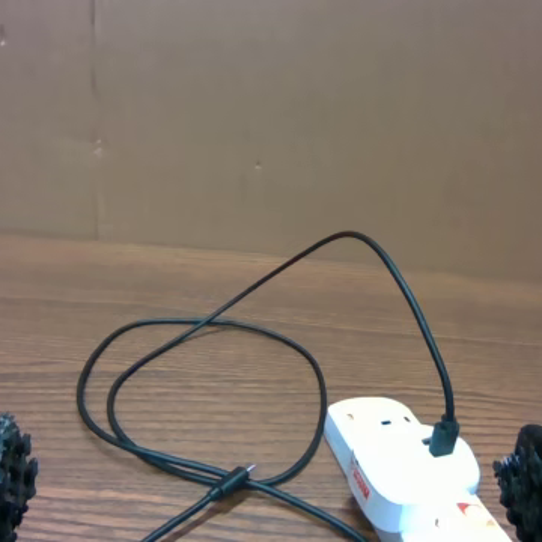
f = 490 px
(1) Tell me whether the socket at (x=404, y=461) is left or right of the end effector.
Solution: Right
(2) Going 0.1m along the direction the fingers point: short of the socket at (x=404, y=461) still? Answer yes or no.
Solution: Yes
